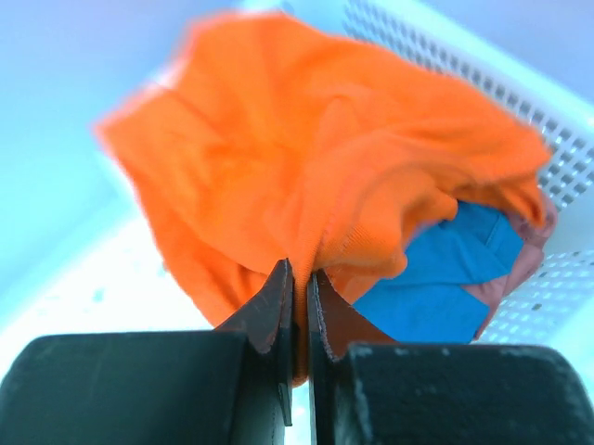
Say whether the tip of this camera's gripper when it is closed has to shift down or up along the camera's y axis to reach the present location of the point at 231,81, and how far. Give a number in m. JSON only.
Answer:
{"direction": "up", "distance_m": 0.112}

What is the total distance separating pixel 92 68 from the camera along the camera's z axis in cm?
28.5

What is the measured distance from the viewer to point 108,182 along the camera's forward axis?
0.371 m

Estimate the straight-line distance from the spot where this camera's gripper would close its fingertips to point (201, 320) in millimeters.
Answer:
242

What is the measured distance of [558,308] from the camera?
29.8cm

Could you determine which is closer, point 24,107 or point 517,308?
point 24,107

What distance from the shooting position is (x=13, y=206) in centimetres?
32.3

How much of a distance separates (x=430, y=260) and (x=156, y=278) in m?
0.277

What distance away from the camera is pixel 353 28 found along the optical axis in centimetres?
35.0

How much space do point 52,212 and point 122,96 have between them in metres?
0.137

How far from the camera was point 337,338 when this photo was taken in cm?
7.6

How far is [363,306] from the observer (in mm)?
264

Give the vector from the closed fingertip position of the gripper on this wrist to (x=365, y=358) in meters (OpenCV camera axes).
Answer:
(0.007, -0.006, -0.117)

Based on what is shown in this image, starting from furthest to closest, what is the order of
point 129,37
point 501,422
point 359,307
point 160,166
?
point 129,37
point 359,307
point 160,166
point 501,422

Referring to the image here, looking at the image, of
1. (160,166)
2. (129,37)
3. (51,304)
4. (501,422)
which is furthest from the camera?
(51,304)

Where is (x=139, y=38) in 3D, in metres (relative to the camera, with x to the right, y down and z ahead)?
(-0.134, -0.154, 0.293)

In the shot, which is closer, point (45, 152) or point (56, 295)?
point (45, 152)

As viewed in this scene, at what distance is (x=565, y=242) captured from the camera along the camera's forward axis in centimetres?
30.5

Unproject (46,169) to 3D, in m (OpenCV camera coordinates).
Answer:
(-0.228, -0.052, 0.319)

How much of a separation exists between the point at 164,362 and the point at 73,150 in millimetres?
359

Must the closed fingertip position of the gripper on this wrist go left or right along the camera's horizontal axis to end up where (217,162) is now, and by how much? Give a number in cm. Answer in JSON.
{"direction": "left", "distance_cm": 5.4}

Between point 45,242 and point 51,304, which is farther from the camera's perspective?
point 51,304

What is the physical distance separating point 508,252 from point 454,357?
0.280 meters

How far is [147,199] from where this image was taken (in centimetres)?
23.4

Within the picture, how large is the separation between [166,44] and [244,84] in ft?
0.438

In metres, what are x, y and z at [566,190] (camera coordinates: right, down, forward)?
(0.197, -0.028, 0.272)

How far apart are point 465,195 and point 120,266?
0.354m
